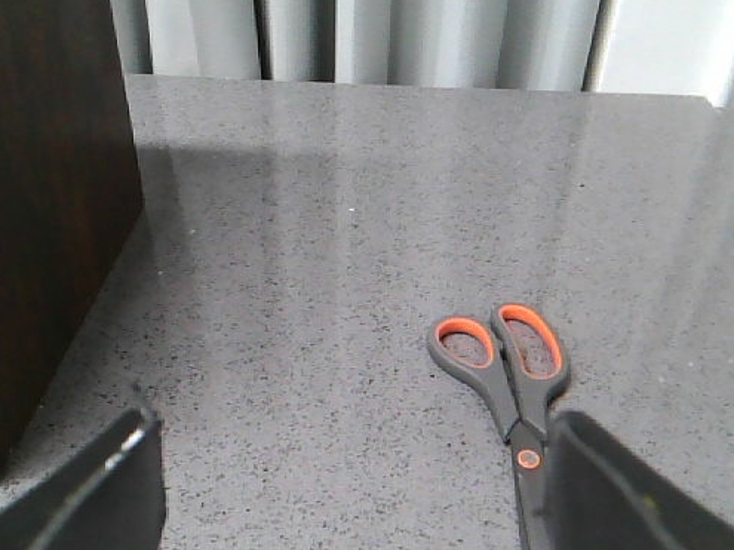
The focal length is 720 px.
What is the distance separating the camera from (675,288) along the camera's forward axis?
18.83 inches

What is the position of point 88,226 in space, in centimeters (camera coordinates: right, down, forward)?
(-16.6, -2.9, 43.2)

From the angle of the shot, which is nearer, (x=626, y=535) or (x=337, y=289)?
(x=626, y=535)

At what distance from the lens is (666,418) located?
389 millimetres

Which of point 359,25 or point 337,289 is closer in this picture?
point 337,289

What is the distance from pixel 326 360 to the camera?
416 millimetres

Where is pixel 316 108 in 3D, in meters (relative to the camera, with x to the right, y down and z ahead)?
(-0.048, -0.157, 0.683)

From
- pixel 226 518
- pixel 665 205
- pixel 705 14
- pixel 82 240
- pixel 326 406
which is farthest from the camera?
pixel 705 14

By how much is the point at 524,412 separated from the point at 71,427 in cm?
23.1

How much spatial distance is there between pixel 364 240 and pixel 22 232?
0.759 feet

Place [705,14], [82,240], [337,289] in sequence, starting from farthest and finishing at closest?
1. [705,14]
2. [337,289]
3. [82,240]

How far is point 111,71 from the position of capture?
1.485ft

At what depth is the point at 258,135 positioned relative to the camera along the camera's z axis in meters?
0.638

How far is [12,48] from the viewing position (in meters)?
0.328

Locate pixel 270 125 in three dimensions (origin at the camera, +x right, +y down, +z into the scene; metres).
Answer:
(-0.087, -0.136, 0.654)

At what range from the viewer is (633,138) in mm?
650

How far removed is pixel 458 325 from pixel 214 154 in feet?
0.932

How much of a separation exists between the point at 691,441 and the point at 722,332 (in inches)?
3.83

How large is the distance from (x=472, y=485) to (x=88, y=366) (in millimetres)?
218

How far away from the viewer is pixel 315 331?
435 millimetres

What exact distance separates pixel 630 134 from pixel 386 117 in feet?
0.726

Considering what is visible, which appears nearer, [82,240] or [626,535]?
[626,535]

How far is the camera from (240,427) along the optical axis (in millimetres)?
375
